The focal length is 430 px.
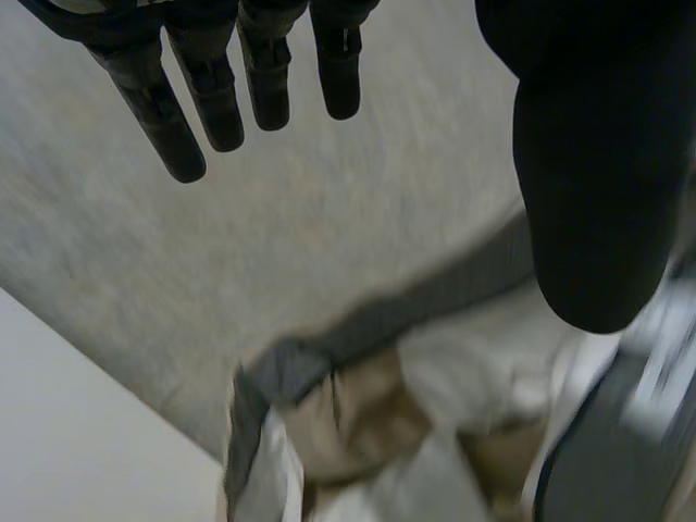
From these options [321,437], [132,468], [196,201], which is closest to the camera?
[321,437]

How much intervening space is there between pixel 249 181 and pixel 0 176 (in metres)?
0.239

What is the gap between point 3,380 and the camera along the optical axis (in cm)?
32.9

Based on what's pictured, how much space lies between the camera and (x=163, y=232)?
453mm

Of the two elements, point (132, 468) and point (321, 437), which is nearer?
point (321, 437)

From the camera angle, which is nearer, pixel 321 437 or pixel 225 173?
pixel 321 437

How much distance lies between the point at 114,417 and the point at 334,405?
24.9 centimetres

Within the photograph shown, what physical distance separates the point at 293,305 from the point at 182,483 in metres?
0.207

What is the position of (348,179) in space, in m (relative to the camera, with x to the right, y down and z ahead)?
(-0.001, -0.098, 0.492)

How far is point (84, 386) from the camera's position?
396 millimetres

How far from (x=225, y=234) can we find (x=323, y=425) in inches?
10.36

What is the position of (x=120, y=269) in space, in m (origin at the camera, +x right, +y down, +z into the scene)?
(-0.241, 0.005, 0.447)

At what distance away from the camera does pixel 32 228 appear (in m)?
0.425

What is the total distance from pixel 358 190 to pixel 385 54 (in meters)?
0.159

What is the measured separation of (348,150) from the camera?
48.9 cm

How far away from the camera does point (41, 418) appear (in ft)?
1.083

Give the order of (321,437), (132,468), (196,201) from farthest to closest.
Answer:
(196,201)
(132,468)
(321,437)

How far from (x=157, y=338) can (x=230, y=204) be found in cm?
16.6

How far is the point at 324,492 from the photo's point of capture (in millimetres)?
279

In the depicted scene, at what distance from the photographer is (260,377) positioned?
11.56 inches

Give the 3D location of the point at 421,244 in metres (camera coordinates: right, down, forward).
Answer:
(0.088, -0.025, 0.519)

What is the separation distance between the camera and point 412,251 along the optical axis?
518 millimetres

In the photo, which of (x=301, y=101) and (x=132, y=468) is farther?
(x=301, y=101)
